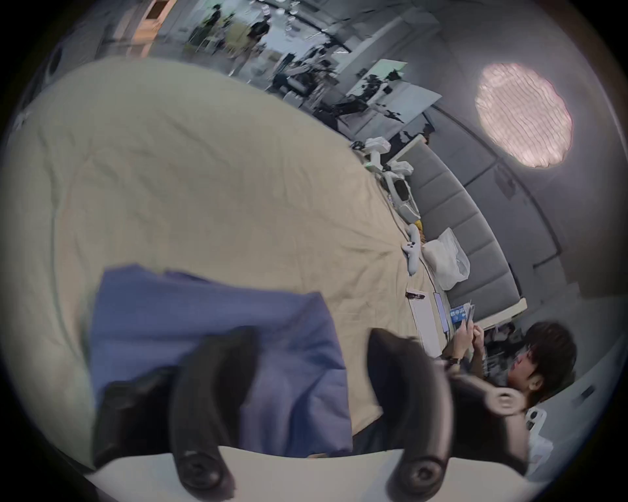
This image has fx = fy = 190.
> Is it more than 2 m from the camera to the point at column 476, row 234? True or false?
False
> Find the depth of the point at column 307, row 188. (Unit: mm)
373 mm
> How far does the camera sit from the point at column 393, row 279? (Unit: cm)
42.3 cm
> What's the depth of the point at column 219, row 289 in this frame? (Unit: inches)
6.3 in
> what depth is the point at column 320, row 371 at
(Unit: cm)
18.2 cm
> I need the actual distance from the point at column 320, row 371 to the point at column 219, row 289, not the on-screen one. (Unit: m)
0.141 m
